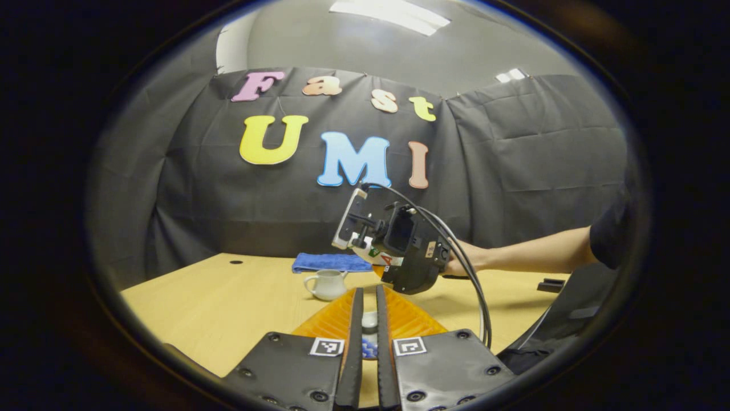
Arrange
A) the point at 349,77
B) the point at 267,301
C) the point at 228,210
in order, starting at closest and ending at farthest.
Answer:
the point at 267,301 < the point at 228,210 < the point at 349,77

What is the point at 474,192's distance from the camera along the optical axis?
1007 mm

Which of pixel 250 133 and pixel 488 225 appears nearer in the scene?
pixel 250 133

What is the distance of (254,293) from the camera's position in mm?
378

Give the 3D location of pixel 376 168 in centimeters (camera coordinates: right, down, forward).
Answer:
(5.5, -26.5, 95.9)

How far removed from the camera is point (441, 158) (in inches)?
43.24

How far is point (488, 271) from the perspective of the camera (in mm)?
567

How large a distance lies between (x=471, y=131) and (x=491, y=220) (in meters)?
0.726

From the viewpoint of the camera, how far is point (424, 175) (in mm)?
1052

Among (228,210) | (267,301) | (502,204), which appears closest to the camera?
(267,301)

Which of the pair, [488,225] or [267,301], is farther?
[488,225]

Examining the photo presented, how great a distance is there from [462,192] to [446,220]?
0.770 feet

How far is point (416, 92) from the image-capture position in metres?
1.126

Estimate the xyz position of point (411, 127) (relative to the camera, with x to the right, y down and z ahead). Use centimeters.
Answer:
(29.7, -63.5, 106.0)

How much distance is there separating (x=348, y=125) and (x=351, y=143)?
143mm

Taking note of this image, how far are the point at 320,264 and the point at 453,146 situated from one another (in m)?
1.167

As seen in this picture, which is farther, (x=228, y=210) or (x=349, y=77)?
(x=349, y=77)

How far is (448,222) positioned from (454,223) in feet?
0.129

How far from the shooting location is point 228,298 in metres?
0.310

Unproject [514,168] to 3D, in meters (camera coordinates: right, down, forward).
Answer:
(0.876, -0.294, 0.787)

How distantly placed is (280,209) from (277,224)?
0.257ft

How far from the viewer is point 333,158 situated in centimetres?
89.5

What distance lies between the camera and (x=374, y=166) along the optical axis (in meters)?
0.957
